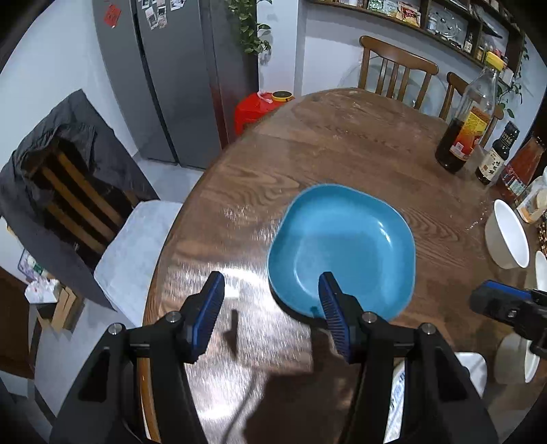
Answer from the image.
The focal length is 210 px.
How far is pixel (432,110) from me, looking through this camera, in mm? Format: JSON Answer: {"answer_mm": 897}
Give me the depth of pixel (144,120). In mm, please. Format: JSON Answer: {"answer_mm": 1045}
Pixel (398,203) vs pixel (417,278): is the first one nearer the camera? Format: JSON Answer: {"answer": false}
Which is the more faraway one, pixel (182,80) or pixel (261,306)? Format: JSON Answer: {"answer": "pixel (182,80)"}
Estimate depth: pixel (448,169). In mm, please. Format: JSON Answer: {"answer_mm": 269}
